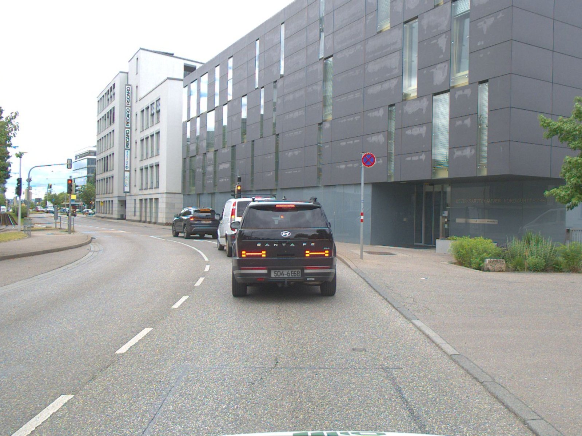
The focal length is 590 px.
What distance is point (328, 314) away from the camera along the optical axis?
8.76 meters

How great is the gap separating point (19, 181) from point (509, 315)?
36.7m

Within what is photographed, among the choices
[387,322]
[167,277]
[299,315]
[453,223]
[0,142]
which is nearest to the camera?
[387,322]

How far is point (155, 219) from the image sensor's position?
6604cm

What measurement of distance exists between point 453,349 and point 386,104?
2037cm

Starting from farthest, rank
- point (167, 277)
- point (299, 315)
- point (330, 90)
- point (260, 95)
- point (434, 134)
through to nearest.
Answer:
point (260, 95) → point (330, 90) → point (434, 134) → point (167, 277) → point (299, 315)

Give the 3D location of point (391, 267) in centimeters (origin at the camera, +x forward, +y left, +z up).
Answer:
(1552, -267, -125)

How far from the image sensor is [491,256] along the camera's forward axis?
16.4 m

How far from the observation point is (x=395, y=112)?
25033 mm

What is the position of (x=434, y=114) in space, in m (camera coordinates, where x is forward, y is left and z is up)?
(22.92, -5.64, 3.89)

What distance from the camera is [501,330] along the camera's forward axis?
7485 mm

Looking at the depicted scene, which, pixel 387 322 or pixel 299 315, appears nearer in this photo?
pixel 387 322

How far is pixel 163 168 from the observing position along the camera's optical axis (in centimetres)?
6287

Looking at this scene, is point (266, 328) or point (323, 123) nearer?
point (266, 328)

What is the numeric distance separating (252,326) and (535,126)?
51.2 feet

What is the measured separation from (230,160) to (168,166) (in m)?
19.3

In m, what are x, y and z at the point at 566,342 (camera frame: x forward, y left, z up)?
(6.82, -3.24, -1.40)

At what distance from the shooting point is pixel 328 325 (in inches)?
312

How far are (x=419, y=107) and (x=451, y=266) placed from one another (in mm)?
9414

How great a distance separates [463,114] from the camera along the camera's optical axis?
70.1 feet

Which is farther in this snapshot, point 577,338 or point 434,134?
point 434,134

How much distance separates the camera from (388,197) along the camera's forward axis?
27448mm

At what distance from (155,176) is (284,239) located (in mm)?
58532
